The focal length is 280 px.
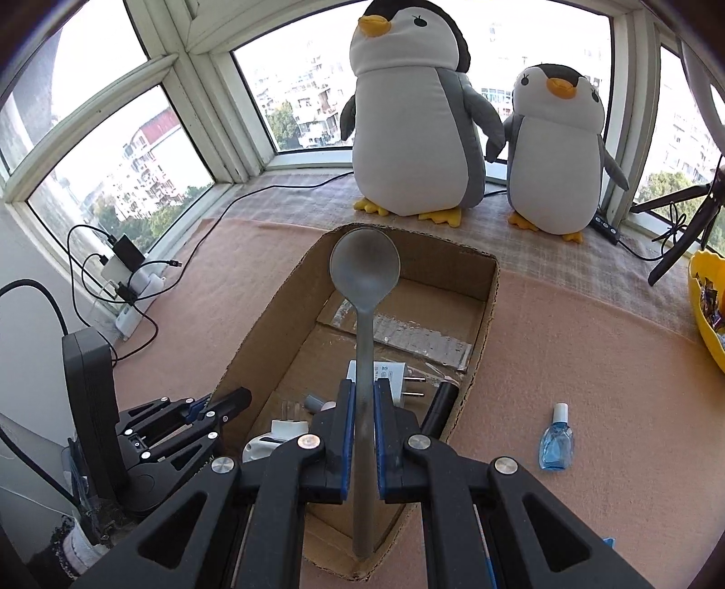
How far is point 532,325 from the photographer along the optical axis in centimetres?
23.3

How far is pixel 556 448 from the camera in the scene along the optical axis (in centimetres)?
15.9

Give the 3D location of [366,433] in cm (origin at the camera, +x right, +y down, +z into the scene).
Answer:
(0.1, 5.0, 11.2)

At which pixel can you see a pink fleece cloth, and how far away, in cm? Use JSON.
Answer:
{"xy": [567, 363], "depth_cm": 20.4}

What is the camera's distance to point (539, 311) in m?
0.24

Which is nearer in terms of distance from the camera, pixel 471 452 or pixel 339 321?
pixel 471 452

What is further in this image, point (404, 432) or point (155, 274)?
point (155, 274)

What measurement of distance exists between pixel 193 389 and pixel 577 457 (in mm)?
399

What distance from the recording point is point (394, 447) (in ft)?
0.25

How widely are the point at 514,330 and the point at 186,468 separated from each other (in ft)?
0.91

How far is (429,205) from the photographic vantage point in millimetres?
322

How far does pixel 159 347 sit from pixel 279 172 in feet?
1.39

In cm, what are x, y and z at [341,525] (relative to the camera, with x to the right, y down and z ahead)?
(-1.7, 16.6, 17.5)

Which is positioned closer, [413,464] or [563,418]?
[413,464]

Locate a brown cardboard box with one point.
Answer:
(476, 335)

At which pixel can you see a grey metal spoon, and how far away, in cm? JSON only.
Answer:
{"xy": [365, 317], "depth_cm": 13.8}

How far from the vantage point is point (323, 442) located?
0.249 feet

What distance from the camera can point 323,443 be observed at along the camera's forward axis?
75 millimetres

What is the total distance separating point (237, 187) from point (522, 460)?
686mm

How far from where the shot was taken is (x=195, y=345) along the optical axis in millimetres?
314
